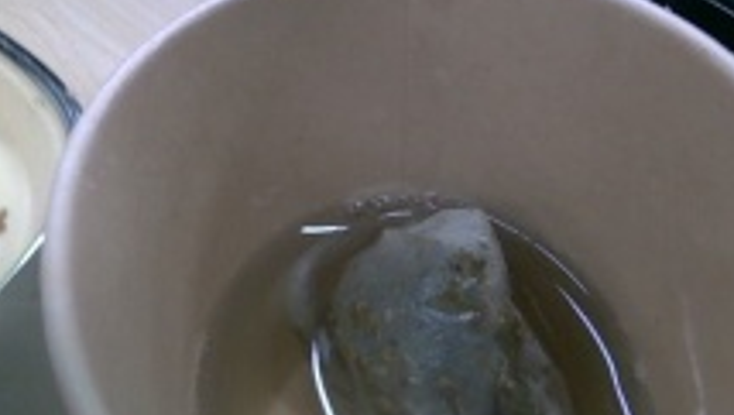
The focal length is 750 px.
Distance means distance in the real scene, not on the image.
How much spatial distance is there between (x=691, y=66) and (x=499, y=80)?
0.103 ft

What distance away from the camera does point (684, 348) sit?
0.098 m

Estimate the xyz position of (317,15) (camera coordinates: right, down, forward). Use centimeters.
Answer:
(-0.7, -2.6, 9.8)

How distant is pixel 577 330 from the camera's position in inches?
5.01

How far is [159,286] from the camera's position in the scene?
9.2 cm

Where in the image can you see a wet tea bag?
[444,375]

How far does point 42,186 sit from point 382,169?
0.071 m

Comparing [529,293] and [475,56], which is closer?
[475,56]

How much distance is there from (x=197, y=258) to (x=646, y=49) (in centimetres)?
6.6

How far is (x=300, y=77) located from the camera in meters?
0.107

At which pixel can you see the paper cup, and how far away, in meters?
(375,77), 0.115 meters

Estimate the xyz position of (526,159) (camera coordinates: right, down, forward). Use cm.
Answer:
(2.6, -0.8, 12.4)

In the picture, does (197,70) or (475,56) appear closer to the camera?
(197,70)

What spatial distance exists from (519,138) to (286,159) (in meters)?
0.038

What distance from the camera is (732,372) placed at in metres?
0.089

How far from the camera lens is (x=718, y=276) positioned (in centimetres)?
9.1

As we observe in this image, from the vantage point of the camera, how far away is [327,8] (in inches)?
3.85

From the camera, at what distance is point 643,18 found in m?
0.090

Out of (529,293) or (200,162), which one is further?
(529,293)
